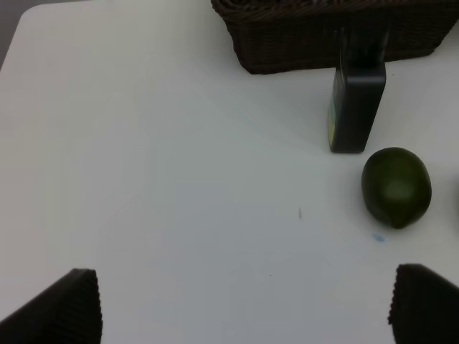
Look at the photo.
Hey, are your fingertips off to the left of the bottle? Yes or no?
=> yes
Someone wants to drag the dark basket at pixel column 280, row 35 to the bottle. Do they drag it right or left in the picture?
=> right
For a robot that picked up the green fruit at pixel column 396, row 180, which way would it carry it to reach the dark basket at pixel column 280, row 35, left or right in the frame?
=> left
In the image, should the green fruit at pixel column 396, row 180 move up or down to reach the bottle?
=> up
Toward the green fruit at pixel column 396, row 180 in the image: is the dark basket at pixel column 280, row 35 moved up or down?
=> down
